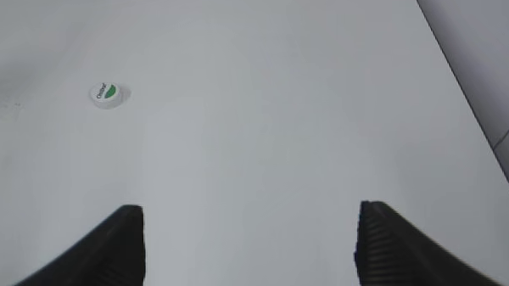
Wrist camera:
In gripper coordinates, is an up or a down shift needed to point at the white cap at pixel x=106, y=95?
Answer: down
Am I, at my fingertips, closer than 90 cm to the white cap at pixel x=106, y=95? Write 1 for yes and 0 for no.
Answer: 1
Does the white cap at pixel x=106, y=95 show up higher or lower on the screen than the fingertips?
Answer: higher
